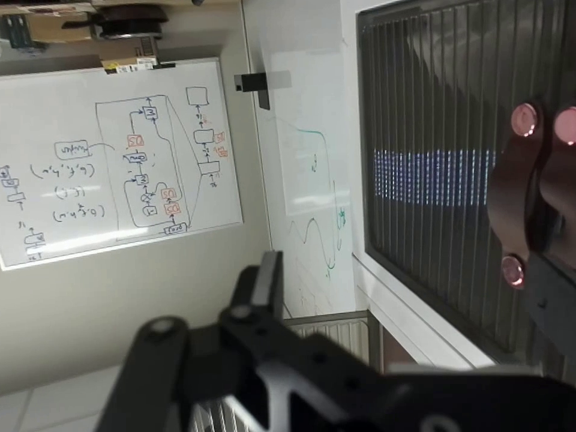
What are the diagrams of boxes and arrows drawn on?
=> The diagrams are drawn on a whiteboard.
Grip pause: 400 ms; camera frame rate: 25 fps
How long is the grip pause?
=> The grip pause is 400 ms.
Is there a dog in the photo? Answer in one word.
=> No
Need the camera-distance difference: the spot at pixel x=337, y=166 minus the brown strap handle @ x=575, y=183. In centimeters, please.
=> 122.0 cm
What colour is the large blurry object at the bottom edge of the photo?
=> The large blurry object at the bottom edge is black.
